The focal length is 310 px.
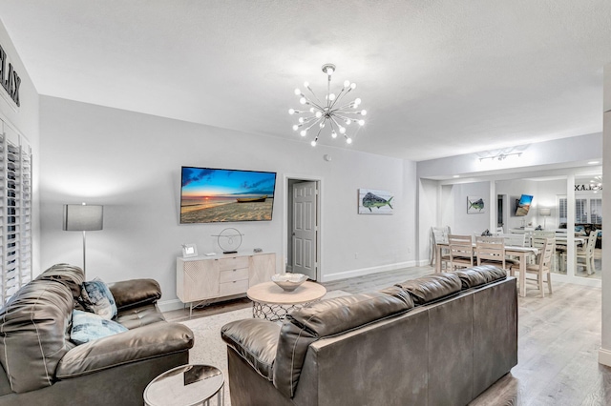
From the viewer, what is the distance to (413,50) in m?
2.38

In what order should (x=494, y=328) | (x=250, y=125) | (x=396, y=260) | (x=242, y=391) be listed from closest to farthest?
(x=242, y=391), (x=494, y=328), (x=250, y=125), (x=396, y=260)

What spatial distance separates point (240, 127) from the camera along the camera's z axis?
461 cm

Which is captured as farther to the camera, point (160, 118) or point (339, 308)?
point (160, 118)

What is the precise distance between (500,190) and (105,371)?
788cm

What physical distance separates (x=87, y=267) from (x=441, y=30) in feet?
14.2

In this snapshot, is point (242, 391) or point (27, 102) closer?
point (242, 391)

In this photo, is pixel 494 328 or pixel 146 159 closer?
pixel 494 328

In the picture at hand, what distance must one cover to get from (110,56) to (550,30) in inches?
130

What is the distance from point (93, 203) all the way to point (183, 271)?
134 centimetres

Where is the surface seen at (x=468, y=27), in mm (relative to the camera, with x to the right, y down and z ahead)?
(1099, -1189, 2076)

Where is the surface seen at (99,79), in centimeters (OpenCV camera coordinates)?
(-198, -119, 296)

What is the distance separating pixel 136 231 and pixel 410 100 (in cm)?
371

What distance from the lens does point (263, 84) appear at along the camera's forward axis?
304 centimetres

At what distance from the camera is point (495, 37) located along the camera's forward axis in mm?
2189

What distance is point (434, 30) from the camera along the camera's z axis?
212cm

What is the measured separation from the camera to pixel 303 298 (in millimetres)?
3021

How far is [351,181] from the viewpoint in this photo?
6.23 meters

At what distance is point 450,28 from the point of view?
2.09 metres

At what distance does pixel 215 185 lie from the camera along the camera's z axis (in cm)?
446

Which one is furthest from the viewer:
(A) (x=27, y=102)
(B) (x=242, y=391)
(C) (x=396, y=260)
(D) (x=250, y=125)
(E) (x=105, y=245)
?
(C) (x=396, y=260)

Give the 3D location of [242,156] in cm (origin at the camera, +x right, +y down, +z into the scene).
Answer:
(-100, -73, 485)

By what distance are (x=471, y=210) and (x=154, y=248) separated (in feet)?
24.5
